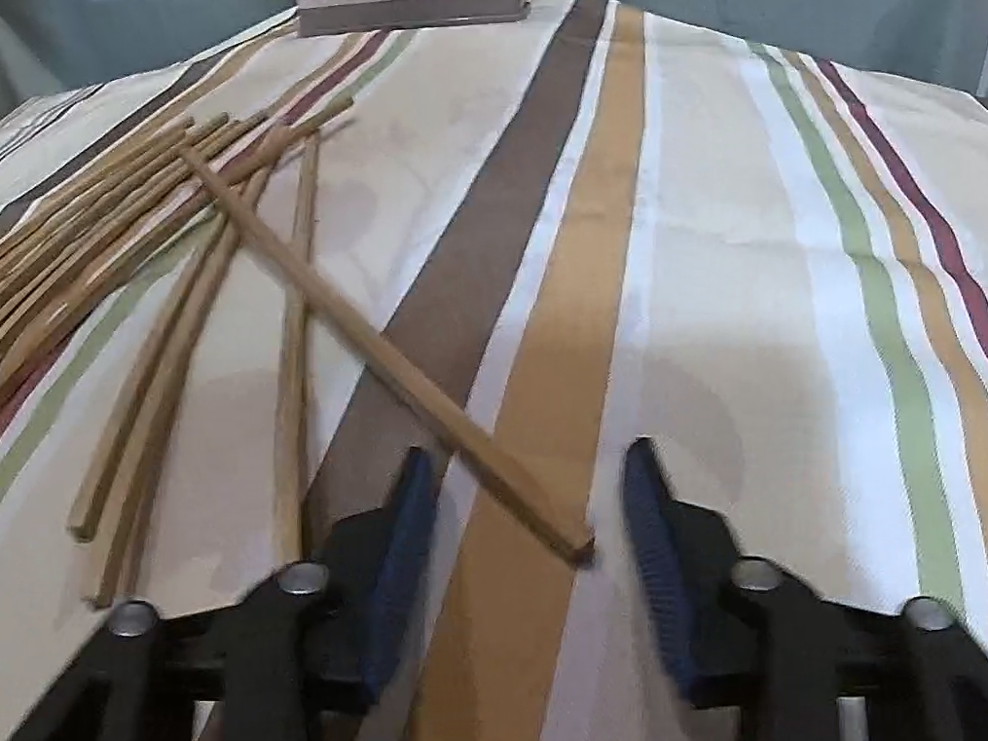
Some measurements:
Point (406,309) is zero centimetres above the table.
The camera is eleven centimetres above the table.
